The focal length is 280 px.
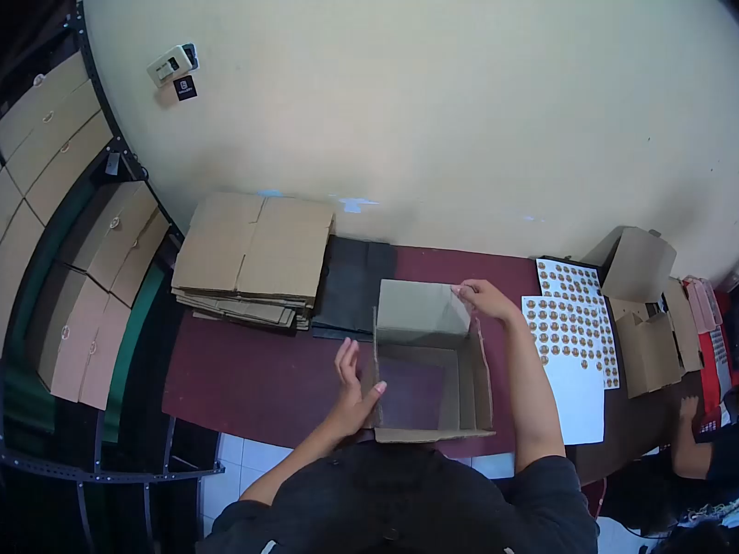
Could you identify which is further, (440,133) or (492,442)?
(440,133)

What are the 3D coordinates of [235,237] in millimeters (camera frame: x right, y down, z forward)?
(-356, -104, 689)

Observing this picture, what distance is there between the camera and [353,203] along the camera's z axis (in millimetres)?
798

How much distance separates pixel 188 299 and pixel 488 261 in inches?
37.96

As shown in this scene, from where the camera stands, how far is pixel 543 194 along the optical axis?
0.705 metres

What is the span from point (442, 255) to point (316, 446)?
711 millimetres

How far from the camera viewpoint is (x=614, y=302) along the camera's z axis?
2.614 feet

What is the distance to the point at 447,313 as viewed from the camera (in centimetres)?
55.8

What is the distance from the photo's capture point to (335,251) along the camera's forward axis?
85.7 cm

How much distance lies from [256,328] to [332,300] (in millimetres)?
227

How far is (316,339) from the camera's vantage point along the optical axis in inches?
29.79

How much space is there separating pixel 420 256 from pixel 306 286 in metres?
0.432

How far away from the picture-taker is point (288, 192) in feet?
2.565

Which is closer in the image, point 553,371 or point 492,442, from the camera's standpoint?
point 492,442

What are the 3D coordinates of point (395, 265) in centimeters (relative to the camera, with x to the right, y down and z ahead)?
(8.2, -3.7, 88.8)

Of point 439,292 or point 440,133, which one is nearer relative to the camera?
point 439,292

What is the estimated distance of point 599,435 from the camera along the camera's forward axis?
1.743ft

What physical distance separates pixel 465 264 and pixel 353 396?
63.4cm

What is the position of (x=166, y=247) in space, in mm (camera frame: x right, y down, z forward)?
(-874, -129, 981)

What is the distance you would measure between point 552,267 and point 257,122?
1.109 m

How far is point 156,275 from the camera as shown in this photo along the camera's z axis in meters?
0.997
